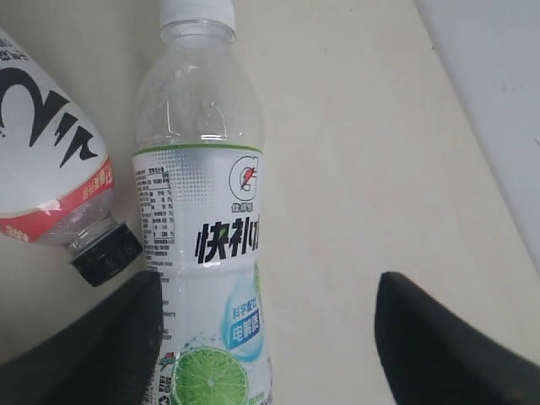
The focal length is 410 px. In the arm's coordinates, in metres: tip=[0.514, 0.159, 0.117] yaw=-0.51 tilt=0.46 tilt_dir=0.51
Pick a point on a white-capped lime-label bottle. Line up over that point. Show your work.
White-capped lime-label bottle: pixel (207, 245)
Going straight down, the gripper lands at: (227, 261)
Gap right in the image ≈ -0.010 m
Gap up in the image ≈ 0.007 m
Image right, in the arm's axes = (cos(yaw), sin(yaw)) = (cos(-0.51), sin(-0.51)) = (0.873, -0.488)
Image up, in the arm's axes = (-sin(yaw), cos(yaw)) = (0.488, 0.873)
Move = gap right × image right + gap up × image up = -0.010 × (0.873, -0.488) + 0.007 × (0.488, 0.873) = (-0.005, 0.011) m
New position = tip + move = (0.514, 0.159) + (-0.005, 0.011) = (0.509, 0.170) m
Length of the move = √((-0.005)² + 0.011²) = 0.012 m
Already lined up (within 0.02 m)? 0.012 < 0.02, so yes
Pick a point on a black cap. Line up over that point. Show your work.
Black cap: pixel (107, 254)
Going straight down, the gripper lands at: (227, 261)
Gap right in the image ≈ -0.055 m
Gap up in the image ≈ 0.001 m
Image right, in the arm's axes = (cos(yaw), sin(yaw)) = (cos(-0.51), sin(-0.51)) = (0.873, -0.488)
Image up, in the arm's axes = (-sin(yaw), cos(yaw)) = (0.488, 0.873)
Move = gap right × image right + gap up × image up = -0.055 × (0.873, -0.488) + 0.001 × (0.488, 0.873) = (-0.048, 0.028) m
New position = tip + move = (0.514, 0.159) + (-0.048, 0.028) = (0.466, 0.187) m
Length of the move = √((-0.048)² + 0.028²) = 0.056 m
Already lined up (within 0.02 m)? 0.056 ≥ 0.02, so no
